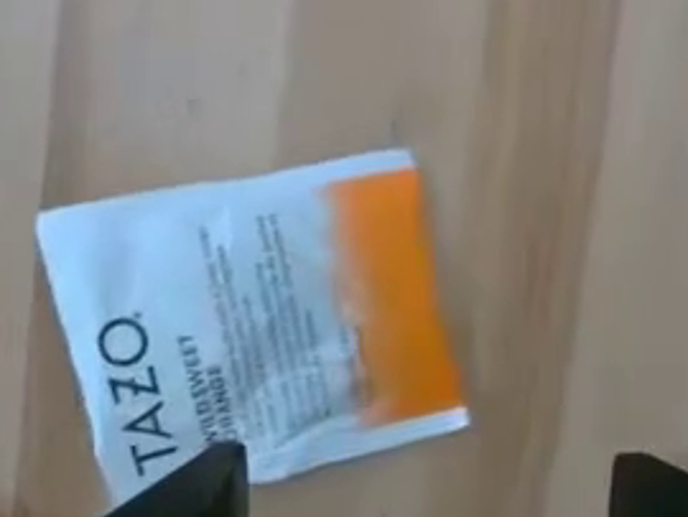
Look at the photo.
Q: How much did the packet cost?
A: Can't tell from the photo.
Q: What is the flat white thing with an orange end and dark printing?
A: A Tazo tea packet.
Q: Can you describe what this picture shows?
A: A white and orange Tazo packet lies at a tilt on a light wooden surface, with dark gripper tips showing at the bottom of the view.
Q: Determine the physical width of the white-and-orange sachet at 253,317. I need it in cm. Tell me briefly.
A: Somewhere near 8.5 cm.
